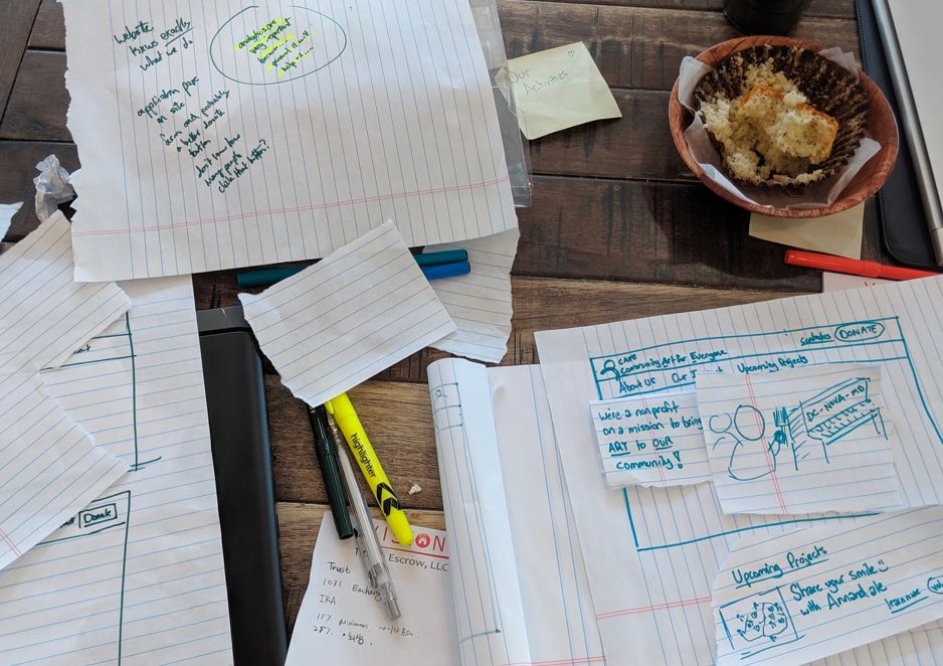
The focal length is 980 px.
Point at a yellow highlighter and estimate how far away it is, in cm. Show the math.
Pixel: (370, 466)
Edges: (336, 397), (408, 544)
Apparent size = √((408 − 336)² + (544 − 397)²) = 164 px
True size ≈ 9.9 cm
Distance from the camera = focal length × true size / apparent size = 980 × 9.9 / 164 = 59.2 cm
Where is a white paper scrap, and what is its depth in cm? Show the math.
Pixel: (346, 317)
Edges: (265, 353), (426, 281)
Apparent size = √((426 − 265)² + (353 − 281)²) = 176 px
True size ≈ 11.3 cm
Distance from the camera = focal length × true size / apparent size = 980 × 11.3 / 176 = 62.9 cm
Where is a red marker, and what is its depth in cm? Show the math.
Pixel: (853, 266)
Edges: (786, 258), (941, 274)
Apparent size = √((941 − 786)² + (274 − 258)²) = 156 px
True size ≈ 10.3 cm
Distance from the camera = focal length × true size / apparent size = 980 × 10.3 / 156 = 64.7 cm
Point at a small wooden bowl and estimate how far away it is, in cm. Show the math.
Pixel: (851, 190)
Edges: (670, 98), (893, 166)
Apparent size = √((893 − 670)² + (166 − 98)²) = 233 px
True size ≈ 15.4 cm
Distance from the camera = focal length × true size / apparent size = 980 × 15.4 / 233 = 64.8 cm
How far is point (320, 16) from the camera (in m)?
0.692
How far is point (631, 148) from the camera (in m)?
0.697
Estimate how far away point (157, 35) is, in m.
0.682
